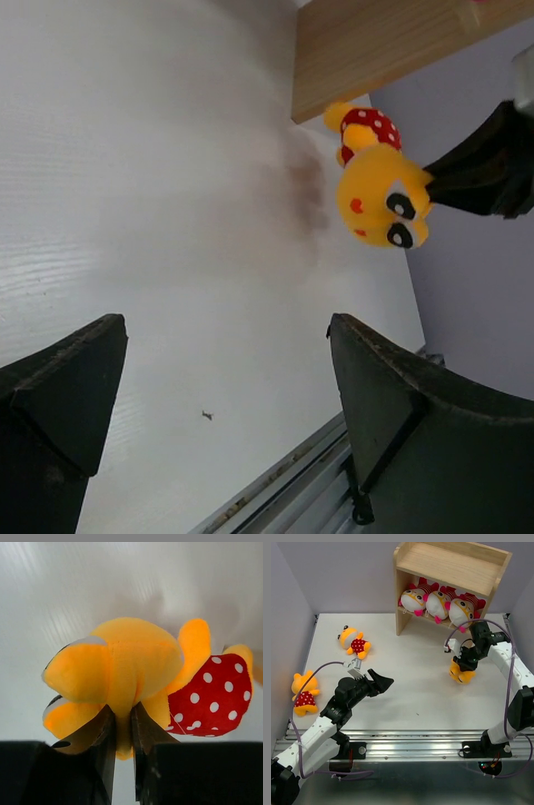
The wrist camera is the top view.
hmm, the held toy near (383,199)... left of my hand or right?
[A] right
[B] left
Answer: [A] right
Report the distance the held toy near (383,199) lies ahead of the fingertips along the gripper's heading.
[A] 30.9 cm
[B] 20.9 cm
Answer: [B] 20.9 cm
